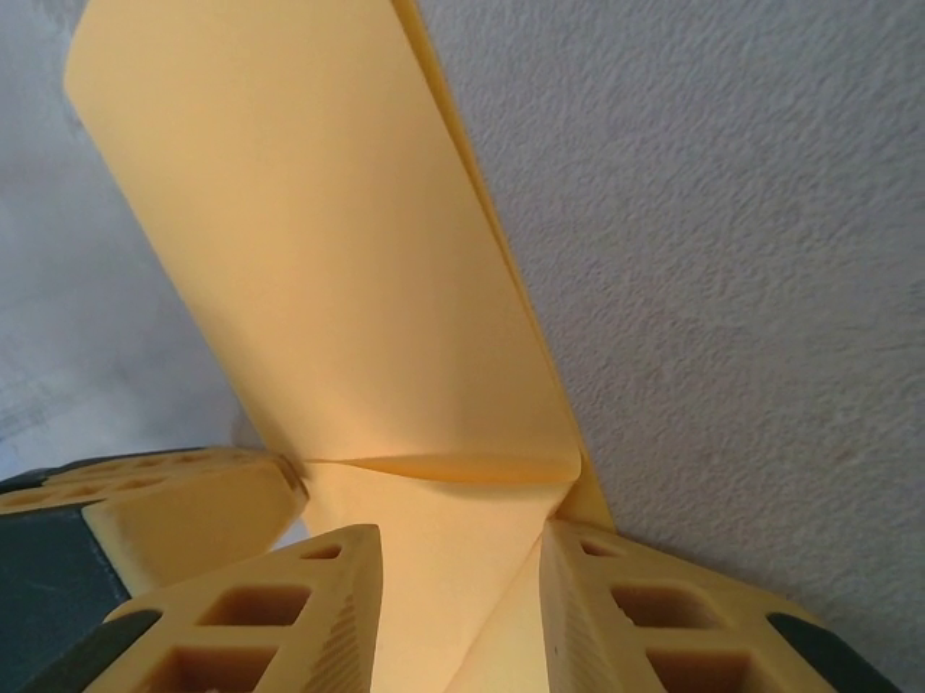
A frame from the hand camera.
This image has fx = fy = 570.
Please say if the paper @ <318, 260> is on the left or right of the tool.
Left, that's it.
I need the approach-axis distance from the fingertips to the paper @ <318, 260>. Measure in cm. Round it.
Around 3 cm to go.
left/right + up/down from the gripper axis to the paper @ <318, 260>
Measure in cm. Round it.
Go 3 cm to the left and 4 cm up.
